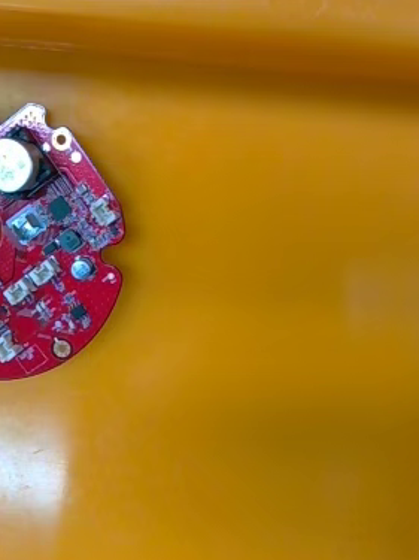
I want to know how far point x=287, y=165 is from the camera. 20.5 cm
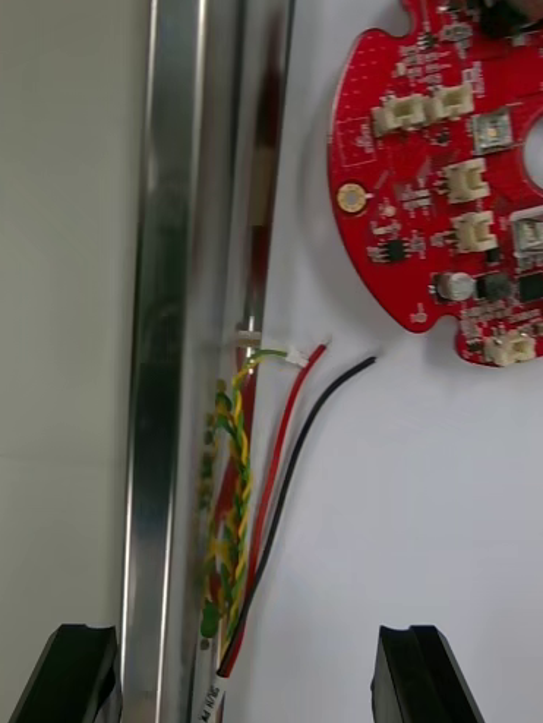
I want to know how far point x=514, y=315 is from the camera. 13.6 cm
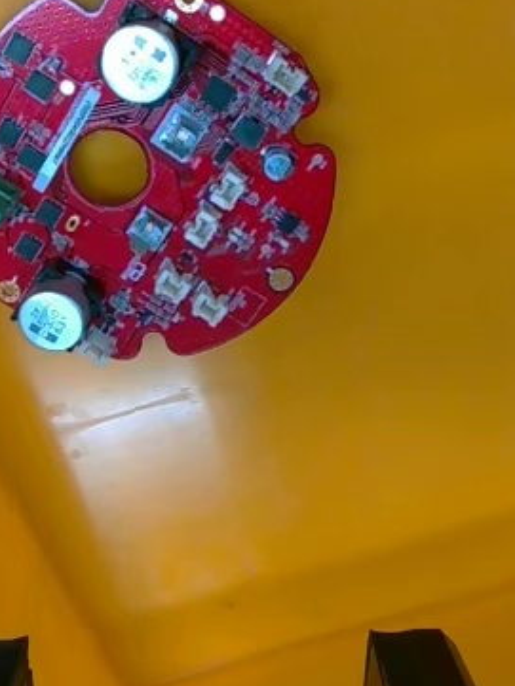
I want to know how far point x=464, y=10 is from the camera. 17.5 cm
